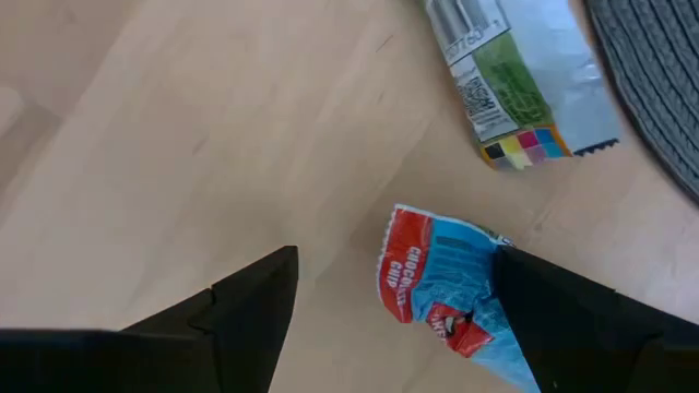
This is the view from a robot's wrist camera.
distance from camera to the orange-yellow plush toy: No orange-yellow plush toy visible
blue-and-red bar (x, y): (438, 286)
